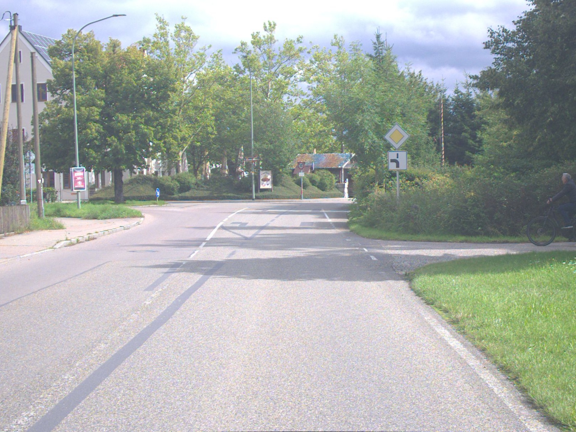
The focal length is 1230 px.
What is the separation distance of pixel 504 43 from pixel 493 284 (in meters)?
7.68

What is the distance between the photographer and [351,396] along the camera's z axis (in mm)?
9076

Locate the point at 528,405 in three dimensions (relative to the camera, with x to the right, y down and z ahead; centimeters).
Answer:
(169, 133, 867)

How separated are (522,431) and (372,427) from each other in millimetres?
949

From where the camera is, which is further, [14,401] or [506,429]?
[14,401]

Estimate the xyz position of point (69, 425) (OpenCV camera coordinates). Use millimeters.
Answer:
(-1435, 1364, 8112)

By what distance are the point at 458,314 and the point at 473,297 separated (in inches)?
44.2

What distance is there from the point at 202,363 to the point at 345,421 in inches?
114

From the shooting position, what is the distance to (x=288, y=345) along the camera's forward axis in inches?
476

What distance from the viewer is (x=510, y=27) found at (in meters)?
23.7

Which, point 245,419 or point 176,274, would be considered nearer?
point 245,419

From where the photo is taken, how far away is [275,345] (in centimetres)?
1209

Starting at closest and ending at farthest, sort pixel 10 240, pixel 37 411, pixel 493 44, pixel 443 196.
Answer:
pixel 37 411
pixel 493 44
pixel 10 240
pixel 443 196

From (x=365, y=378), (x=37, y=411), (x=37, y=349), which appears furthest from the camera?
(x=37, y=349)

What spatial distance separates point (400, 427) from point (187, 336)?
17.5 feet

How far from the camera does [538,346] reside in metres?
11.5

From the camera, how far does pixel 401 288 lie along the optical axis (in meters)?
18.6

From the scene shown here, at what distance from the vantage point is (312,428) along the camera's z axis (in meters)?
7.86

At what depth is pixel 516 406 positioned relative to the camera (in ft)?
28.5

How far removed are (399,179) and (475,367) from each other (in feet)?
118

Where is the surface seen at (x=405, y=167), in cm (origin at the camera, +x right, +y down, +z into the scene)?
(366, -150, 3855)

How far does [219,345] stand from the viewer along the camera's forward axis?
12.2 metres

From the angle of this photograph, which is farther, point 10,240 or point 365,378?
point 10,240
